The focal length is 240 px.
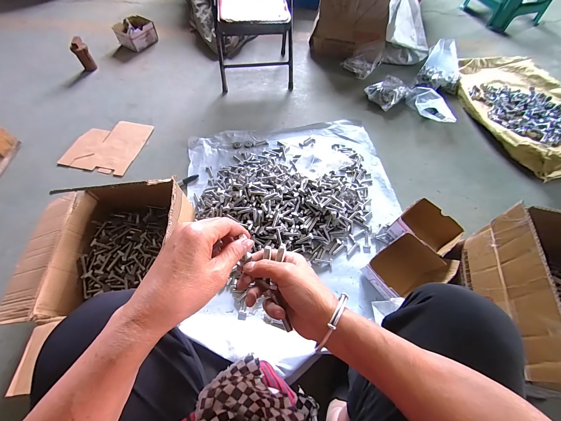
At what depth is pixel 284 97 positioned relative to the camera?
1112 mm

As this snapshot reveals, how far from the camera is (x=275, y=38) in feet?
4.344

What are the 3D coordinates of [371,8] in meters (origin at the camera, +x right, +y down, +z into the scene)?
(0.391, -0.869, 1.048)

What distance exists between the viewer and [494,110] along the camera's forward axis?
1.039m

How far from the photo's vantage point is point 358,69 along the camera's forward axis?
119.8cm

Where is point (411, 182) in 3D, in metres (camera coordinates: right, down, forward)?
(0.474, -0.101, 0.883)

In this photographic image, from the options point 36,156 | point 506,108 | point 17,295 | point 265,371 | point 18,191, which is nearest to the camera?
point 265,371

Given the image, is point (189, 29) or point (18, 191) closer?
point (18, 191)

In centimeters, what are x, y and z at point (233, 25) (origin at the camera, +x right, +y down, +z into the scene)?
(-17.7, -69.7, 92.0)

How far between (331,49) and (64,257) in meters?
1.329

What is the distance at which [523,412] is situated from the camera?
194 millimetres

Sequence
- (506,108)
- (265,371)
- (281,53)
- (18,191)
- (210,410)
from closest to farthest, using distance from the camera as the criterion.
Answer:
(210,410) < (265,371) < (18,191) < (506,108) < (281,53)

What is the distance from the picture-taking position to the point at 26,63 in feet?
4.022

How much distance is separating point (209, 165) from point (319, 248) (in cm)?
50.5

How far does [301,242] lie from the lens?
71.9 centimetres

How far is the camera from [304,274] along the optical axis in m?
0.255

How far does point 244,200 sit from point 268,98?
610mm

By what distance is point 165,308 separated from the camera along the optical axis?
185 millimetres

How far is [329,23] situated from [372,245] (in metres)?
1.064

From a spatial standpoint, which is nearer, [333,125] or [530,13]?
[333,125]

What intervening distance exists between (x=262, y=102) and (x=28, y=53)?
1258mm

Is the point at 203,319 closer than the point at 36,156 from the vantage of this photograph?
Yes

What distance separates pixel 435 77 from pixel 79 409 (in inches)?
54.25
